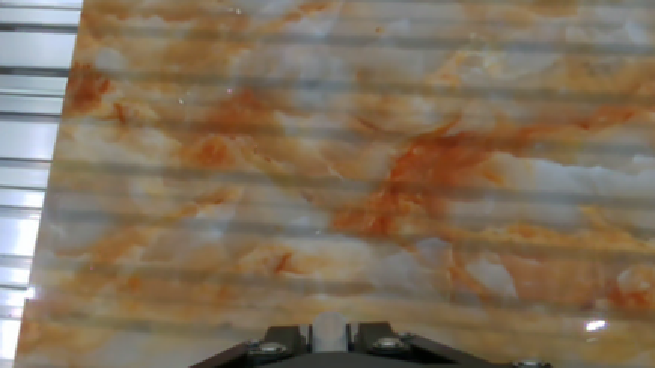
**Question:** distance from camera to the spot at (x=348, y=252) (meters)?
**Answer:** 0.525 metres.

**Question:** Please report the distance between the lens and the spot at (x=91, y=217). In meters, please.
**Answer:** 0.557 metres.

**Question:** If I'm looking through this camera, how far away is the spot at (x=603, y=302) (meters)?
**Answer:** 0.495 metres.

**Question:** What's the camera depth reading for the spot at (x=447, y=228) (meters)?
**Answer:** 0.519 metres.

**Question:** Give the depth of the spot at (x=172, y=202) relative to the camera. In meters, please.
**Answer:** 0.551 metres.

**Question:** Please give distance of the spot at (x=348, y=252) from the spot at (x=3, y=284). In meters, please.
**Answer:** 0.279 metres.

